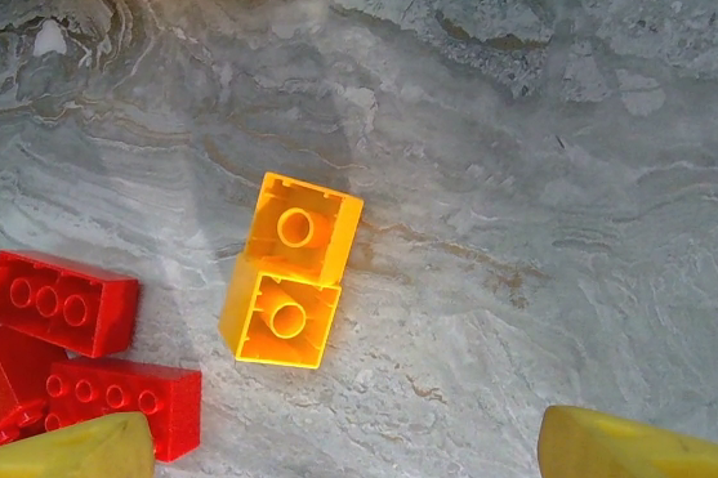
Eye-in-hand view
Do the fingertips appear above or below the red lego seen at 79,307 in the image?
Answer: below
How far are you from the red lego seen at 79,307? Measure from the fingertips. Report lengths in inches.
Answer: approximately 6.3 in
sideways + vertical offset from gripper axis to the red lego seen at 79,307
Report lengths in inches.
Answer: 4.3 in to the left, 1.6 in down
